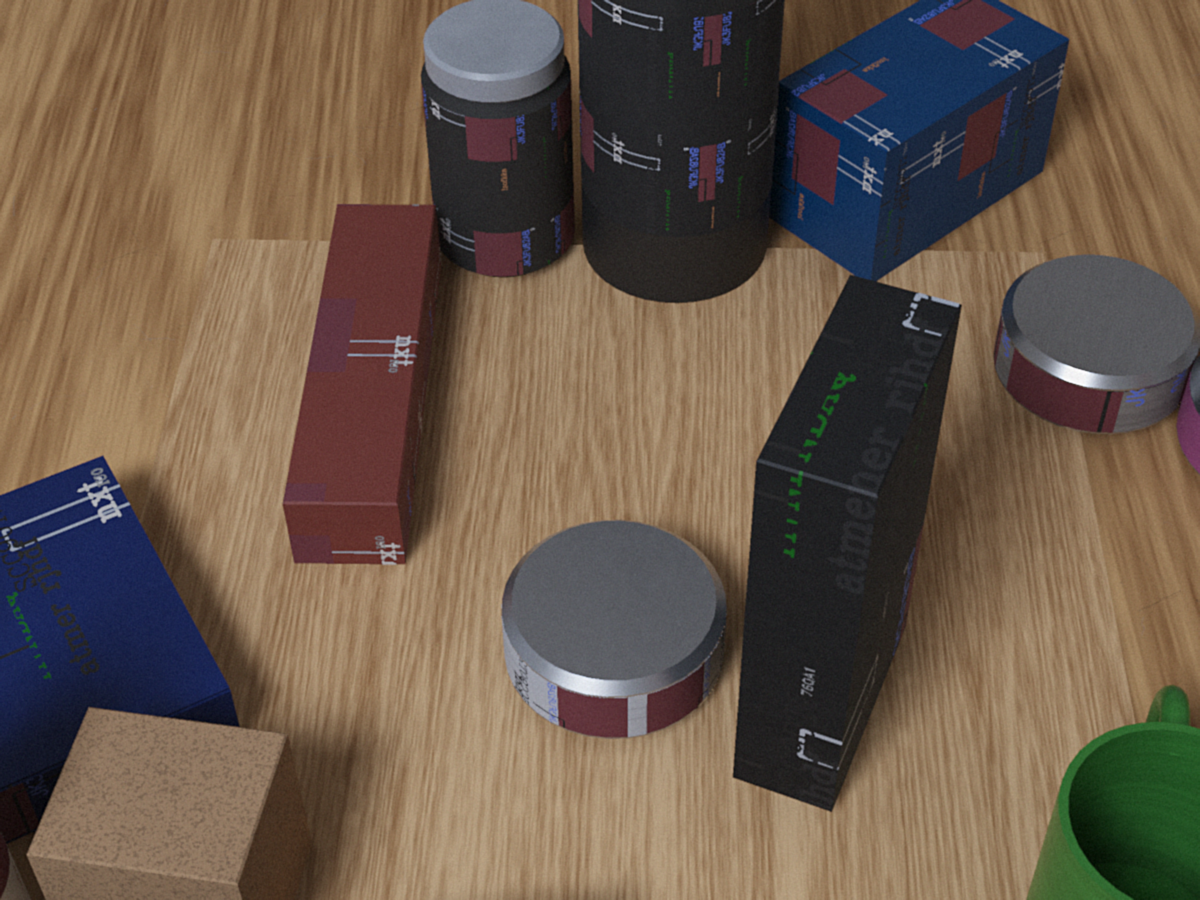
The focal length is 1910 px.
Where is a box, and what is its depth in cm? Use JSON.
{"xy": [913, 130], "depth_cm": 84.0}
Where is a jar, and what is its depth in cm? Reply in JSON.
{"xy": [499, 136], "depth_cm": 82.8}
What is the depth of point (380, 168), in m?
0.955
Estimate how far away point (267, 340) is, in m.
0.867
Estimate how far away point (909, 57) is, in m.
0.877
